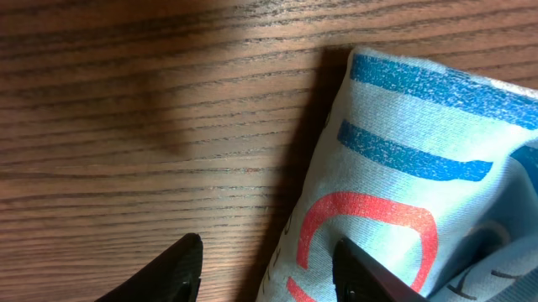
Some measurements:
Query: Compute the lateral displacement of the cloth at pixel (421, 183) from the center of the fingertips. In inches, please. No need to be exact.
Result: right 2 inches
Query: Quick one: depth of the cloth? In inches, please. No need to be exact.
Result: approx. 3 inches
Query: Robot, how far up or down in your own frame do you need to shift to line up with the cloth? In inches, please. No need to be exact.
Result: up 1 inch
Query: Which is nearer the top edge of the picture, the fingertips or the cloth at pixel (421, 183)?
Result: the cloth at pixel (421, 183)
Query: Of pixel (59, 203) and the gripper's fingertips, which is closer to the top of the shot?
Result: pixel (59, 203)
